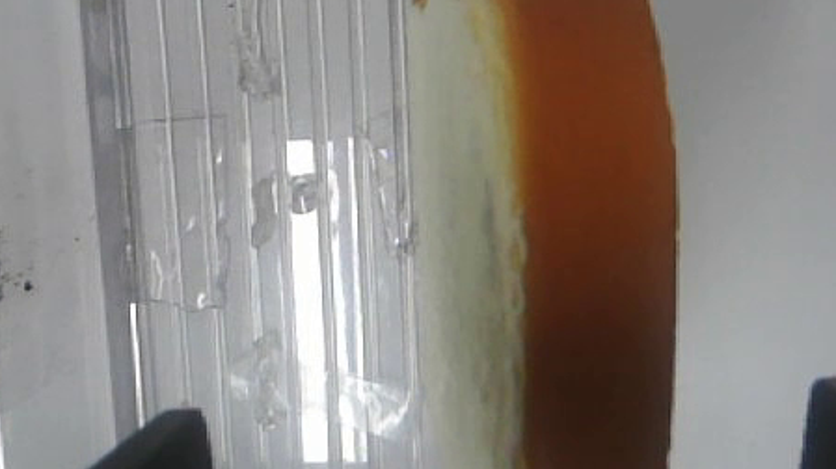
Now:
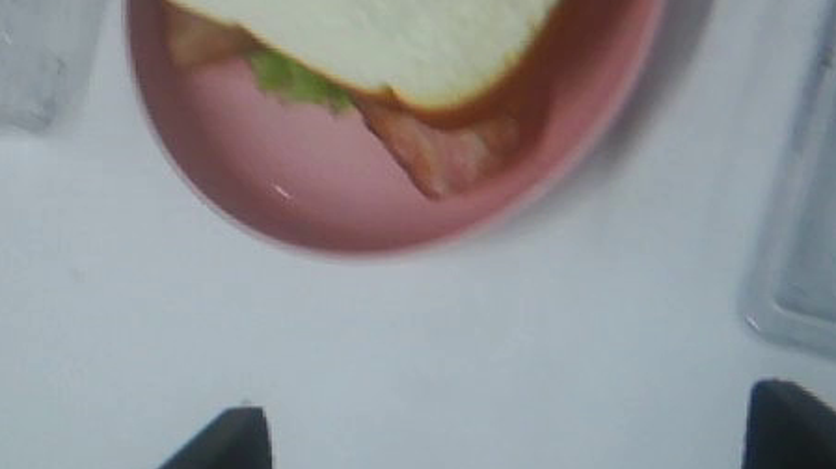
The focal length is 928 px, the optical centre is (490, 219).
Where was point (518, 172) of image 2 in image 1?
out of view
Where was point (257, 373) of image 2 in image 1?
out of view
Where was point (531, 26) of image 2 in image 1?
out of view
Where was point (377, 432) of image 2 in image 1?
out of view
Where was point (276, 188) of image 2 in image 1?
out of view
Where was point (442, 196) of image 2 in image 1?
out of view
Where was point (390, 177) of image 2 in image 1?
out of view
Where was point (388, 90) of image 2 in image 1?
out of view
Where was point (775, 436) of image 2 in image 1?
on the gripper
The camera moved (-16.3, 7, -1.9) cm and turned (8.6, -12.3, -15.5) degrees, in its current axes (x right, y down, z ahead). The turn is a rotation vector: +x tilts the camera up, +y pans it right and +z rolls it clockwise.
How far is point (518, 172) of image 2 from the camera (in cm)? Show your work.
Match in image 1: out of view, so can't triangulate
Depth by eye ≈ 31.4 cm
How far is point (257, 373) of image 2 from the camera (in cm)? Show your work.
Match in image 1: out of view, so can't triangulate
Depth by eye ≈ 35.7 cm
